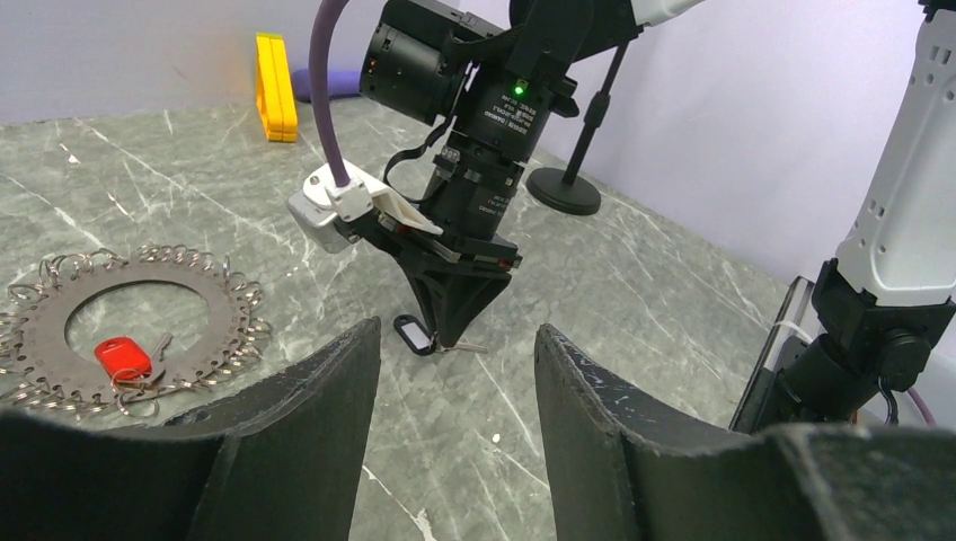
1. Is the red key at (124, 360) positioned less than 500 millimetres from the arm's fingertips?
Yes
